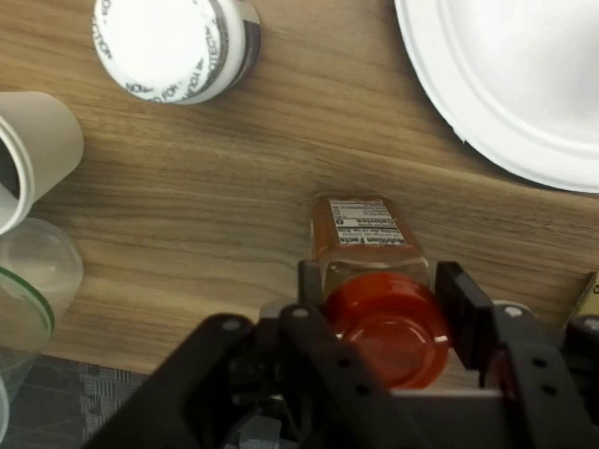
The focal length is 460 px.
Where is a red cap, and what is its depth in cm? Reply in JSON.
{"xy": [384, 317], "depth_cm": 14.2}
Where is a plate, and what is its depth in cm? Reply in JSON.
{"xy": [534, 91], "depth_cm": 21.2}
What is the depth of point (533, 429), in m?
0.076
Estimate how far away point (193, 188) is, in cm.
24.5
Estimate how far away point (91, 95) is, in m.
0.228
